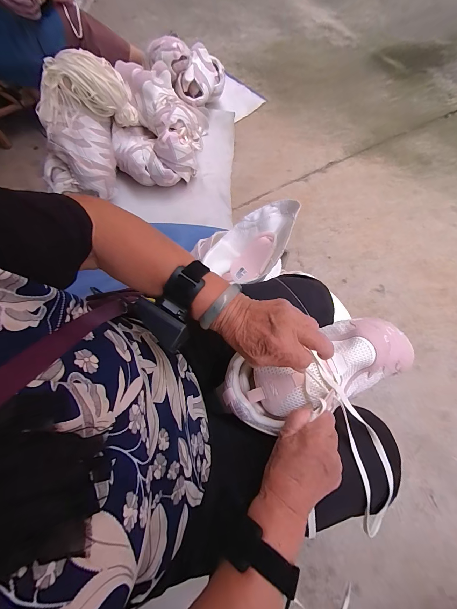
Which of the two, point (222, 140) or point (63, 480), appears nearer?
point (63, 480)

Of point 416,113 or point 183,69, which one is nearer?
point 183,69

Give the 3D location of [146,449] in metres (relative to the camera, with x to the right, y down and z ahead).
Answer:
(-0.076, 0.133, 0.262)

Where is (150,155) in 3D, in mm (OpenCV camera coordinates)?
(-281, -543, 959)

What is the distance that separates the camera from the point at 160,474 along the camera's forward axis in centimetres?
29.7

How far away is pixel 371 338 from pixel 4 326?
1.290 feet

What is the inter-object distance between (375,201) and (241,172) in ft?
1.711

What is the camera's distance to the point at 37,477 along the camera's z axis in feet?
0.619

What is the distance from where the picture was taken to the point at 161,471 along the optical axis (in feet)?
0.979

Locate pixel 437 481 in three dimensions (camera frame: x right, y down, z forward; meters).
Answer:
(0.515, 0.433, 0.708)

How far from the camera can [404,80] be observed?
4.263ft

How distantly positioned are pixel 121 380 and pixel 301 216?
3.022 feet

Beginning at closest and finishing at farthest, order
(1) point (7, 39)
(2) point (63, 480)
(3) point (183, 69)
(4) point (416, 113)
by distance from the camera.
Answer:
(2) point (63, 480), (1) point (7, 39), (3) point (183, 69), (4) point (416, 113)

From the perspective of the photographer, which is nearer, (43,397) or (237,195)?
(43,397)

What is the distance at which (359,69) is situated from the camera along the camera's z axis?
51.54 inches

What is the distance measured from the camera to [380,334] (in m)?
0.377

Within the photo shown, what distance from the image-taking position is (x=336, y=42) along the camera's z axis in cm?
141.9

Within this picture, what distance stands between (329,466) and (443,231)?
999 millimetres

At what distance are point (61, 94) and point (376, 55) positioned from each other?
154.0 cm

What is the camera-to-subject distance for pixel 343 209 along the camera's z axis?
0.995 m

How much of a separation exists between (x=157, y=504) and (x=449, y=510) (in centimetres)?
75.5

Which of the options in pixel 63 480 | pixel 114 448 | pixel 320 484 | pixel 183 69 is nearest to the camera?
pixel 63 480

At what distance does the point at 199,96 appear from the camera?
43.78 inches
